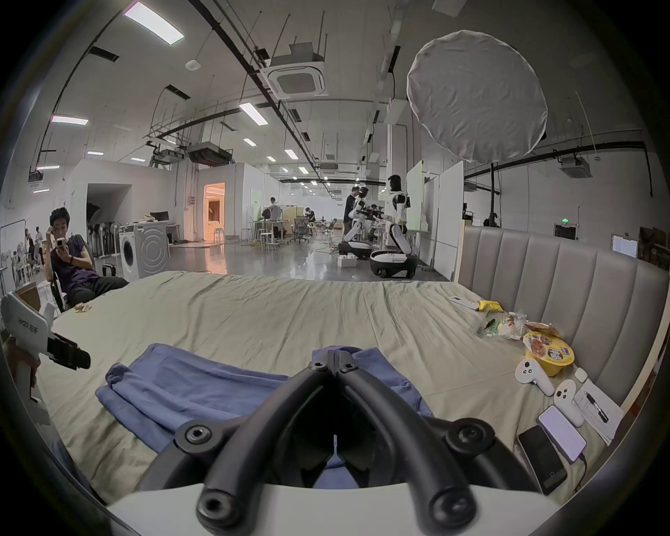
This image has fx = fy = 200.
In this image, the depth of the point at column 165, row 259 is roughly 207.9 cm.
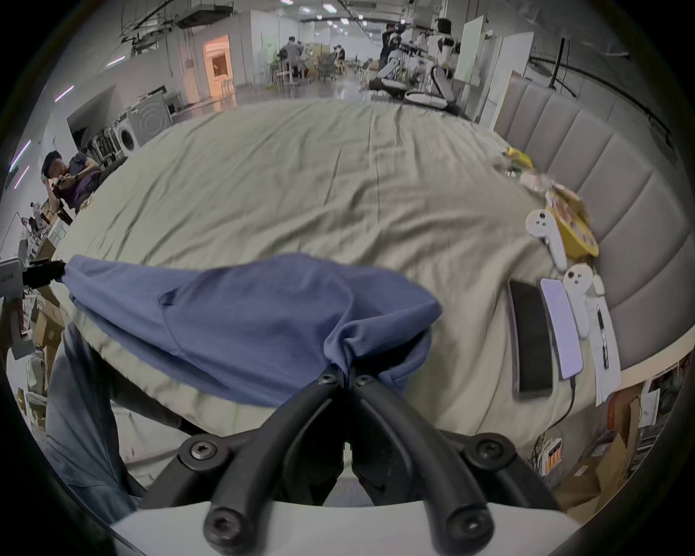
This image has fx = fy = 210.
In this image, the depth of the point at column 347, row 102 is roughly 64.9 cm.
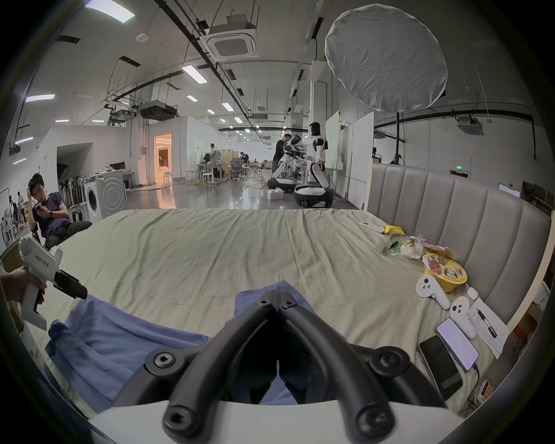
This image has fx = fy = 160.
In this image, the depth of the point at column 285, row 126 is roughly 659.2 cm.
